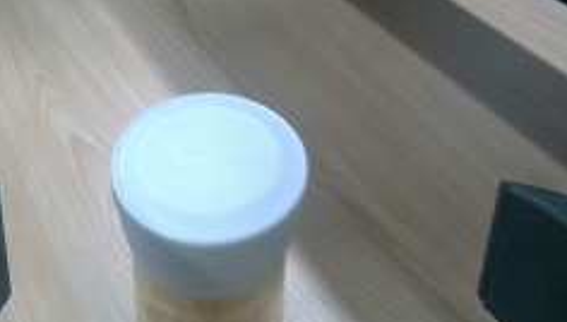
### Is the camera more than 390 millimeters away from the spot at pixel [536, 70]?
Yes.

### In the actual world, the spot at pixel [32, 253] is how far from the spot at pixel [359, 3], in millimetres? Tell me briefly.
Somewhere around 404 millimeters.

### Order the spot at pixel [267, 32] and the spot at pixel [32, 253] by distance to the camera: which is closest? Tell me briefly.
Going with the spot at pixel [32, 253].

